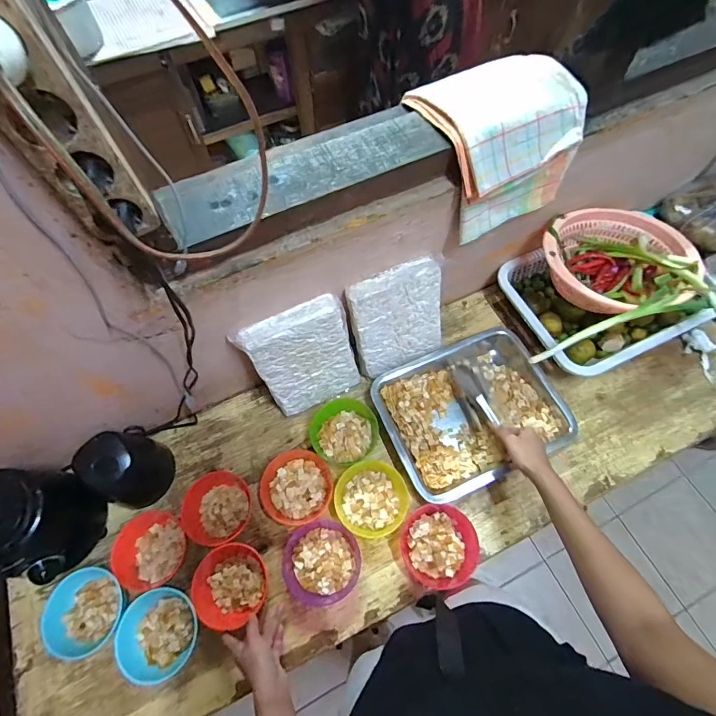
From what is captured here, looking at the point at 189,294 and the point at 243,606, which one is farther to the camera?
the point at 243,606

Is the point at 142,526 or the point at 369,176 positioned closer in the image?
the point at 369,176

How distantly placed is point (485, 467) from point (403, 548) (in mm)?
186

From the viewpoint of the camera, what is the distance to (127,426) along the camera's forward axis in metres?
0.692

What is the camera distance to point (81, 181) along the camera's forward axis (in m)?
0.254

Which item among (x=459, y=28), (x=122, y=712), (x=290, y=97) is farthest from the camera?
(x=290, y=97)

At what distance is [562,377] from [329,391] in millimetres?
438

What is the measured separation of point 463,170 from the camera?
519mm

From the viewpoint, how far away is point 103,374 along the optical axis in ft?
1.884

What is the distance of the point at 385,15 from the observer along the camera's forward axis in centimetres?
113.6

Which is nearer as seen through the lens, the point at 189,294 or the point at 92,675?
the point at 189,294

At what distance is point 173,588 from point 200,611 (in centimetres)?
5.8

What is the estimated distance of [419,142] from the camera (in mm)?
508

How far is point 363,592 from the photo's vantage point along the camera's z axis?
61.8cm

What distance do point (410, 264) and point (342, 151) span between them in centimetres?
20.4

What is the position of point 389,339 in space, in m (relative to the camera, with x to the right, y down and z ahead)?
(0.055, -0.032, 0.710)

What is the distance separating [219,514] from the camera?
652 mm

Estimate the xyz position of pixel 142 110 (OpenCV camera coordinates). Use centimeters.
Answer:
(-67.3, -77.5, 126.3)

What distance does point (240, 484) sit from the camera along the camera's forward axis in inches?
26.48

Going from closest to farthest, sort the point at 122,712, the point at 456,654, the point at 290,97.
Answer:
the point at 456,654
the point at 122,712
the point at 290,97

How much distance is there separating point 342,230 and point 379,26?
104.8 centimetres

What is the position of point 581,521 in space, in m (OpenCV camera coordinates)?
(0.270, 0.198, 0.489)

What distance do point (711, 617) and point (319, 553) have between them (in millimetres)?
1253
